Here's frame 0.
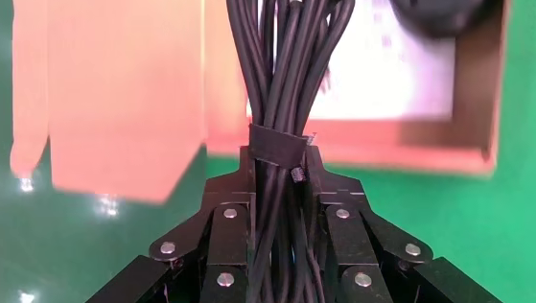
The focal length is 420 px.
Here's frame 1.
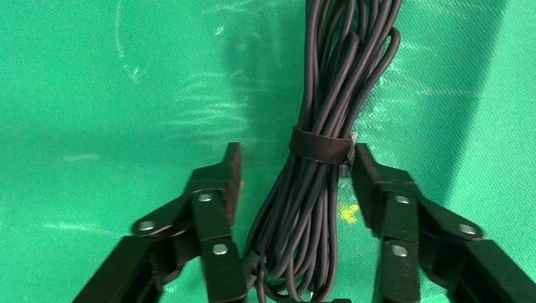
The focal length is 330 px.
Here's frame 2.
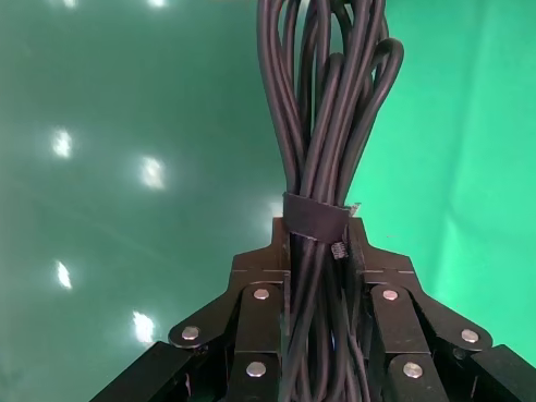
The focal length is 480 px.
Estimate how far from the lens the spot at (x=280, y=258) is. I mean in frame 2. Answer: The spot at (x=280, y=258) lies at roughly 143 mm from the camera.
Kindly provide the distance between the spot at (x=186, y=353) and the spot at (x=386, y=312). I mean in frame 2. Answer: As the crow flies, the spot at (x=186, y=353) to the spot at (x=386, y=312) is 48 mm.
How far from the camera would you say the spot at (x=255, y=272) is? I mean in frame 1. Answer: The z-distance from the camera to the spot at (x=255, y=272) is 167 mm.
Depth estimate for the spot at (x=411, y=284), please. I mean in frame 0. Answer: The distance between the lens and the spot at (x=411, y=284) is 103 mm.
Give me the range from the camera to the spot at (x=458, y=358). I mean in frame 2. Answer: Relative to the camera, the spot at (x=458, y=358) sits at a depth of 101 mm.
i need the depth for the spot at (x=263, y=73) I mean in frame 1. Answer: The distance between the lens and the spot at (x=263, y=73) is 162 mm.
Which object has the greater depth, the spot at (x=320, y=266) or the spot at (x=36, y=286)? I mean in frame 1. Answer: Comparing how far the spot at (x=320, y=266) and the spot at (x=36, y=286) are from the camera, the farther is the spot at (x=36, y=286).
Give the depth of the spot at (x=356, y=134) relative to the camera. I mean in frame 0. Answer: The estimated depth of the spot at (x=356, y=134) from the camera is 280 mm.
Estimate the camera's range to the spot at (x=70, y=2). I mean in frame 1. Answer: The distance from the camera to the spot at (x=70, y=2) comes out to 165 mm.
